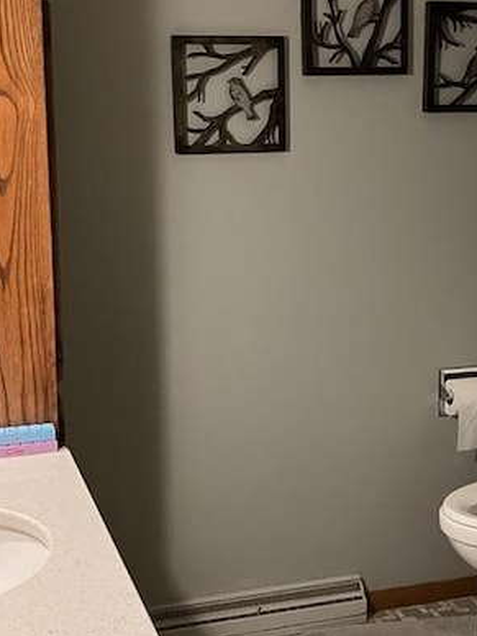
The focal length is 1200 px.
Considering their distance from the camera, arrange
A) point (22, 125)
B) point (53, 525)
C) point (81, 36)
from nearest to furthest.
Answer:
1. point (53, 525)
2. point (22, 125)
3. point (81, 36)

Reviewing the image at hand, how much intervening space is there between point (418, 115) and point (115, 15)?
2.73 ft

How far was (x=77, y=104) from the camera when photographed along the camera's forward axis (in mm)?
2889

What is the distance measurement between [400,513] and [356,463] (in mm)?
212

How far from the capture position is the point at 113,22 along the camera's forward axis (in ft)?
9.46

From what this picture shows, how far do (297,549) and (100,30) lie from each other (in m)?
1.45

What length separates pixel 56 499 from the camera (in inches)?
80.3

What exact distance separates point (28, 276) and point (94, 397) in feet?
2.42

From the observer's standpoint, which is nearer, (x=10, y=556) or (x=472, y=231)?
(x=10, y=556)

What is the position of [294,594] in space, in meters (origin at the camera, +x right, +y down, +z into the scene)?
(0.15, 0.74, 3.24)

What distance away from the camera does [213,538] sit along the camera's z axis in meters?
3.17

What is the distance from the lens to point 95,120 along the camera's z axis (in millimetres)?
2905

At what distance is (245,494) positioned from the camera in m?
3.18

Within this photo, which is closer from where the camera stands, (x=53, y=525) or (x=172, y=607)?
(x=53, y=525)

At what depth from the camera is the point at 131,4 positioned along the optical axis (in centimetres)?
289

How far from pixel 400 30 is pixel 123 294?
99 centimetres

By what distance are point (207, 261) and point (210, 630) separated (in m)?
0.97

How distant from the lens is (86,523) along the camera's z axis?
1909 millimetres

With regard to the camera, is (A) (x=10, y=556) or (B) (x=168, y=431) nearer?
(A) (x=10, y=556)

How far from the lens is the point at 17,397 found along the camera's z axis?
2358 millimetres

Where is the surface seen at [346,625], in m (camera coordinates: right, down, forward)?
(0.29, 0.83, 3.25)

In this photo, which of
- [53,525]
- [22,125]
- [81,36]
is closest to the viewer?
[53,525]

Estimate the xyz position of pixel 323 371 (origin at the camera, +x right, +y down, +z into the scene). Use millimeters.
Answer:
(228, 142, 3183)
